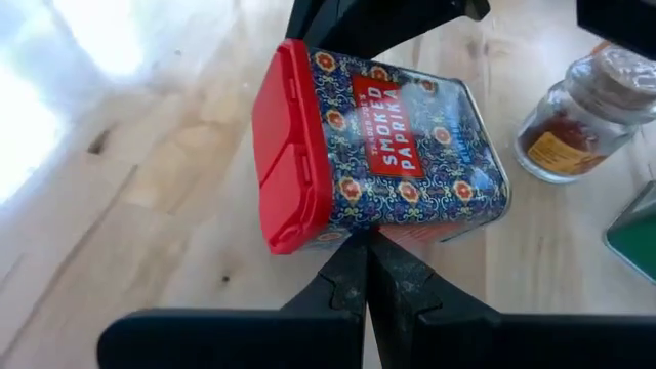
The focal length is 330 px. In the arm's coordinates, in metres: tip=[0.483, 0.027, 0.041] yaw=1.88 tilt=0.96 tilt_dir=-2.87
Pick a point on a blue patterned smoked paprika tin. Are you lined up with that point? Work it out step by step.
Blue patterned smoked paprika tin: pixel (411, 154)
Going straight down, the gripper lands at: (361, 245)
Offset right in the picture ≈ 0.015 m
Offset up in the picture ≈ 0.025 m
Picture right, in the arm's axes = (cos(yaw), sin(yaw)) = (cos(1.88), sin(1.88)) = (-0.304, 0.953)
Picture up, in the arm's axes = (-sin(yaw), cos(yaw)) = (-0.953, -0.304)
Move = offset right · picture right + offset up · picture up = 0.015 · (-0.304, 0.953) + 0.025 · (-0.953, -0.304) = (-0.028, 0.007) m
New position = tip + move = (0.483, 0.027) + (-0.028, 0.007) = (0.455, 0.034) m
Distance to move = √((-0.028)² + 0.007²) = 0.029 m
Lined up (within 0.02 m)? 0.029 ≥ 0.02, so no
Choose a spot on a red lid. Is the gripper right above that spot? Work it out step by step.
Red lid: pixel (292, 154)
Going straight down, the gripper lands at: (361, 245)
Offset right in the picture ≈ -0.023 m
Offset up in the picture ≈ 0.020 m
Picture right, in the arm's axes = (cos(yaw), sin(yaw)) = (cos(1.88), sin(1.88)) = (-0.304, 0.953)
Picture up, in the arm's axes = (-sin(yaw), cos(yaw)) = (-0.953, -0.304)
Move = offset right · picture right + offset up · picture up = -0.023 · (-0.304, 0.953) + 0.020 · (-0.953, -0.304) = (-0.012, -0.028) m
New position = tip + move = (0.483, 0.027) + (-0.012, -0.028) = (0.471, -0.001) m
Distance to move = √((-0.012)² + (-0.028)²) = 0.030 m
Lined up (within 0.02 m)? 0.030 ≥ 0.02, so no
